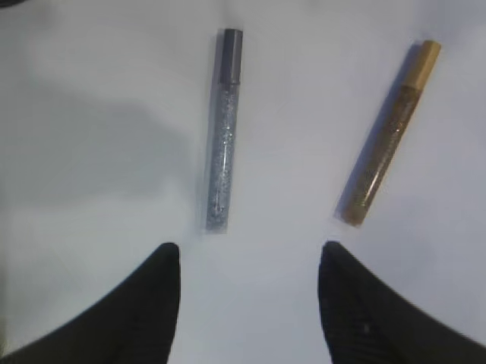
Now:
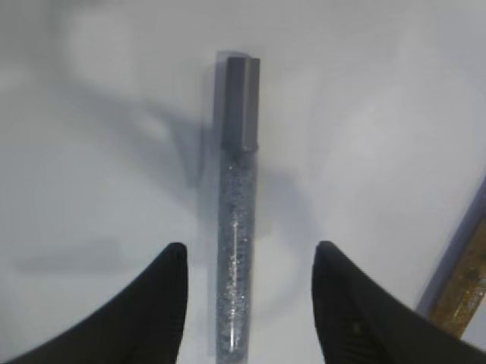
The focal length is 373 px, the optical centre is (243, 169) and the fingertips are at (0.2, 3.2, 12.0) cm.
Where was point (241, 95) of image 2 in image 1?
[231, 49]
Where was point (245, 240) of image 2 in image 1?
[230, 134]
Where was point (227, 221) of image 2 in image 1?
[220, 124]
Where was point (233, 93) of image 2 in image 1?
[227, 48]
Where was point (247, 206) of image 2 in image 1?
[232, 115]
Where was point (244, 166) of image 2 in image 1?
[232, 92]
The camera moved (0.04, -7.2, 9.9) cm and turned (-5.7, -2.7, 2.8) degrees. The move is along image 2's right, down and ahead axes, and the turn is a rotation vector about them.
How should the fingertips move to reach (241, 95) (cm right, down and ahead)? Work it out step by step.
Match in image 1: (231, 49)
Lens distortion: small
Corrected for the turn = (231, 49) rotated by (5.7, 2.7, -2.8) degrees = (241, 7)
Parallax in y = 7 - 95 = -88 px
Pixels from centre = 7 - 169 = -162 px
Depth = (focal length · move down - pixels from centre · move ahead) / parallax = (373 · (-7.2) - (-162) · 9.9) / (-88) = (-2685.6 - (-1603.8)) / (-88) = -1081.8 / (-88) = 12.3 cm
Right of the camera = (x - centre x) · depth / focal length = (241 - 243) · 12.3 / 373 = -0.1 cm
Down from the camera = (y - centre y) · depth / focal length = (95 - 169) · 12.3 / 373 = -2.4 cm
Offset = (right, down, depth) - fingertips = (-0.1, -2.4, 12.3) - (0.2, 3.2, 12.0) = (-0.3, -5.6, 0.3) cm
Would the fingertips close on that exact spot? no
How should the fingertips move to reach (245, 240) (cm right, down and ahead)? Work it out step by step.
Match in image 1: (230, 134)
Lens distortion: small
Corrected for the turn = (230, 134) rotated by (5.7, 2.7, -2.8) degrees = (245, 96)
Parallax in y = 96 - 240 = -144 px
Pixels from centre = 96 - 169 = -73 px
Depth = (focal length · move down - pixels from centre · move ahead) / parallax = (373 · (-7.2) - (-73) · 9.9) / (-144) = (-2685.6 - (-722.7)) / (-144) = -1962.9 / (-144) = 13.6 cm
Right of the camera = (x - centre x) · depth / focal length = (245 - 243) · 13.6 / 373 = 0.1 cm
Down from the camera = (y - centre y) · depth / focal length = (240 - 169) · 13.6 / 373 = 2.6 cm
Offset = (right, down, depth) - fingertips = (0.1, 2.6, 13.6) - (0.2, 3.2, 12.0) = (-0.1, -0.6, 1.6) cm
Would the fingertips close on that exact spot? no
